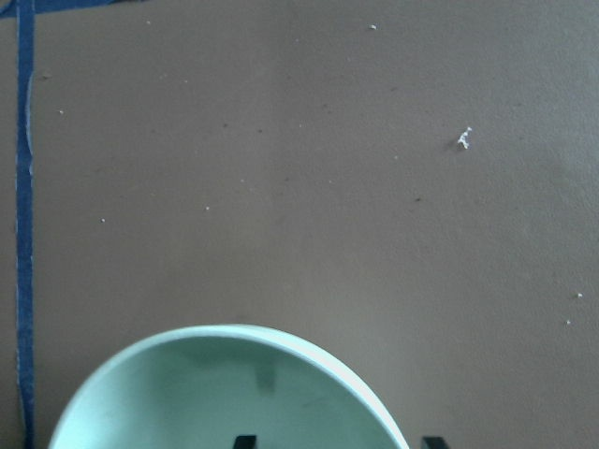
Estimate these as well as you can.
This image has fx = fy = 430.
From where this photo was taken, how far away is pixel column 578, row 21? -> ~17.1 centimeters
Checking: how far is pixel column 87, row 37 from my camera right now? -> ~21.3 centimeters
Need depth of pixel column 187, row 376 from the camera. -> ~18.1 centimeters
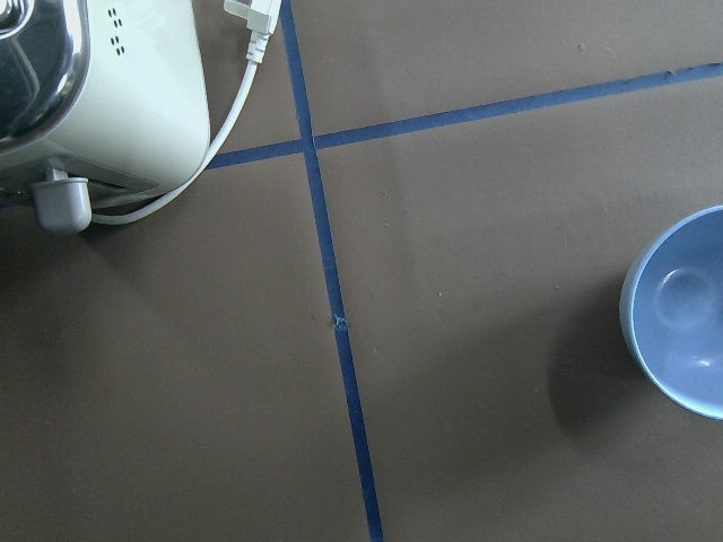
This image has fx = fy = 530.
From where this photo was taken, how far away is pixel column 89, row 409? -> ~39.3 centimeters
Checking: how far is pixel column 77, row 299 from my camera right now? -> ~39.2 centimeters
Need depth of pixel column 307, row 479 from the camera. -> ~38.6 centimeters
